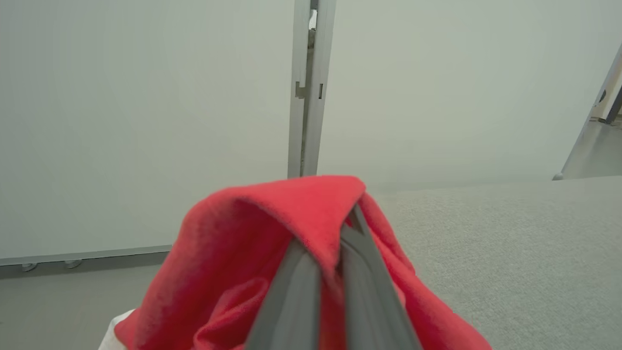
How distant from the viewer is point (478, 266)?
1.188 ft

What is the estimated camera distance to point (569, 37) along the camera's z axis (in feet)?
2.474

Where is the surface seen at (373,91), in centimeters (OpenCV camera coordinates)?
(15.7, -21.0, 72.2)

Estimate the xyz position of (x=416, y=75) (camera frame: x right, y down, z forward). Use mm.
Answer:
(271, -253, 726)

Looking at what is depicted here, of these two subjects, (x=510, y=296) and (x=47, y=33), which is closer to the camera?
(x=510, y=296)

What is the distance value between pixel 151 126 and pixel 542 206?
0.813m

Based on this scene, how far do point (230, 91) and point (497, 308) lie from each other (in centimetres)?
62.8

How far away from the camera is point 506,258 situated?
37.8cm

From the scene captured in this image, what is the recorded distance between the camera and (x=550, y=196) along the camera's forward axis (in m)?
0.510

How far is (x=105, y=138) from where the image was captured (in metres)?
0.639

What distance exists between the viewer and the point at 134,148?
661mm

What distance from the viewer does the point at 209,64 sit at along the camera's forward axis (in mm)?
624

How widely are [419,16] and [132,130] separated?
0.700 meters

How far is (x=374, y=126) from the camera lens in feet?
2.505

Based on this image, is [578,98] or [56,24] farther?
[578,98]

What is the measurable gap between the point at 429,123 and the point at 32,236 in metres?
1.065

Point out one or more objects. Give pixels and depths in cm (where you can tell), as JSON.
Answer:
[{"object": "red cloth", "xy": [251, 261]}, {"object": "seat", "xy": [533, 250], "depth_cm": 39.8}]

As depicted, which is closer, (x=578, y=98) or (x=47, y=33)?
(x=47, y=33)
